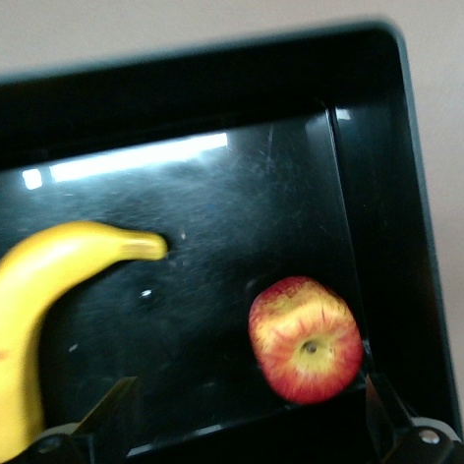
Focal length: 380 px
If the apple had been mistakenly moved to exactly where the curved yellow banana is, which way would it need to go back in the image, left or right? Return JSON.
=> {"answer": "right"}
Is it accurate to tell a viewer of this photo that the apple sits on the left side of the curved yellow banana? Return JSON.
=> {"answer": "no"}
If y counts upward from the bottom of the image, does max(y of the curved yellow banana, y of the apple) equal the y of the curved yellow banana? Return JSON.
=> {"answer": "no"}
